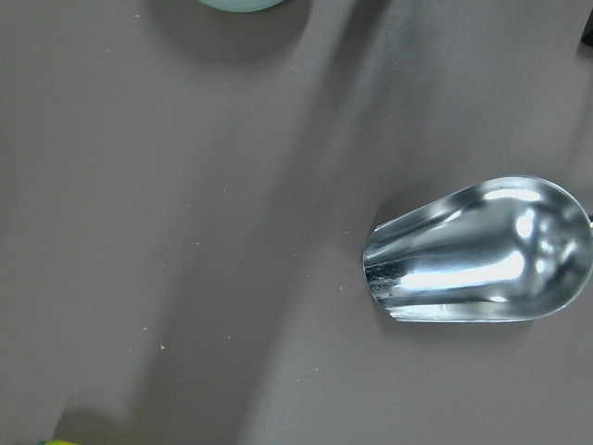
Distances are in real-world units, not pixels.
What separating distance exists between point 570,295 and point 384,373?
0.139 m

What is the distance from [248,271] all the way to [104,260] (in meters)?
0.113

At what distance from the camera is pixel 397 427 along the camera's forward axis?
1.047ft

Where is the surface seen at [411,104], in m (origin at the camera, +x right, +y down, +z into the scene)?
(0.089, -0.091, 0.334)

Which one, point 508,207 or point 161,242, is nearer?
point 508,207

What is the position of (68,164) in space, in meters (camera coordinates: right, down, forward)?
(-0.182, -0.045, 0.339)

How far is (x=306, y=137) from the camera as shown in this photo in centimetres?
33.5

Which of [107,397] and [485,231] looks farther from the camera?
[107,397]

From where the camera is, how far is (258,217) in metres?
0.332

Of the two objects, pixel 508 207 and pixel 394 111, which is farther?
pixel 394 111

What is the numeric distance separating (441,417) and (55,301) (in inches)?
12.09

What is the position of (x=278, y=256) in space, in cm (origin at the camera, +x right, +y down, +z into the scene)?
(-1.5, 2.7, 33.0)

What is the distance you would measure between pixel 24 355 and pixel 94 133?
0.181 m

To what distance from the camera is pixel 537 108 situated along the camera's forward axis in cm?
33.1

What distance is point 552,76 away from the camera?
33.2 centimetres

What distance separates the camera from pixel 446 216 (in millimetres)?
307

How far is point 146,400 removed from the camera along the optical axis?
0.325 meters

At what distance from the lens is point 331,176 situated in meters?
0.332

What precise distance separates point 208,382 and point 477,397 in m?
0.202

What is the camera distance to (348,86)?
0.336 meters

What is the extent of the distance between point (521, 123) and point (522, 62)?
0.049m
